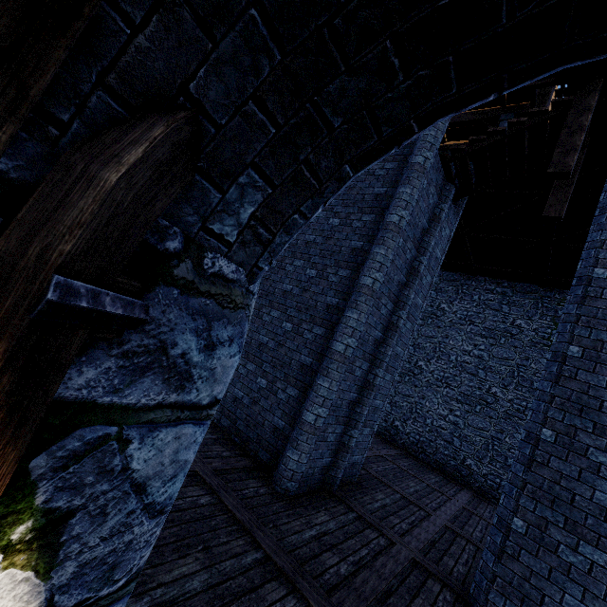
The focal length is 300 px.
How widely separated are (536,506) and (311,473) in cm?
382

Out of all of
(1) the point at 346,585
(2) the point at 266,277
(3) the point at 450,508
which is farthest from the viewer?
(3) the point at 450,508

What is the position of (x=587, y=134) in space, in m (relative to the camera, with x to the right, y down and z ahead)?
(6.31, -3.76, 6.74)

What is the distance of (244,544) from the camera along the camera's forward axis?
4020 mm

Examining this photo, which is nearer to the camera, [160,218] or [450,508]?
[160,218]

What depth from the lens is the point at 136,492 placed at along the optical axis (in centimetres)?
137

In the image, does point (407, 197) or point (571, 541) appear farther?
point (407, 197)

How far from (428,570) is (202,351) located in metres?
6.56

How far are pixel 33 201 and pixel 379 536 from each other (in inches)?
285

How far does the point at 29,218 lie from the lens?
834 mm

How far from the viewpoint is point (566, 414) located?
16.4 feet

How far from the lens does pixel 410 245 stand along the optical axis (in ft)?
23.3

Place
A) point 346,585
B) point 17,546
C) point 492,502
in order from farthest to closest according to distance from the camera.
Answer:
point 492,502
point 346,585
point 17,546

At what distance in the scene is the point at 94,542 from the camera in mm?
1281

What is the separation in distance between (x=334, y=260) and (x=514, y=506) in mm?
5753

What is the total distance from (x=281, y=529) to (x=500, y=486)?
12663 millimetres

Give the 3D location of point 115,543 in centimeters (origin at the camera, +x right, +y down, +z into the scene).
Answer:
(-84, 107, 135)

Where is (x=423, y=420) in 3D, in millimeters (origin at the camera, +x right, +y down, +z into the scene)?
(6066, 5922, 15344)

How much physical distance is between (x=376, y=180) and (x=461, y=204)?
10.5 feet

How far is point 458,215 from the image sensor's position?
902 centimetres

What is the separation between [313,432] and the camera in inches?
235

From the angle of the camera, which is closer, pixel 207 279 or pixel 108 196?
pixel 108 196

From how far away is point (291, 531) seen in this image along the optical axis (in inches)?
188
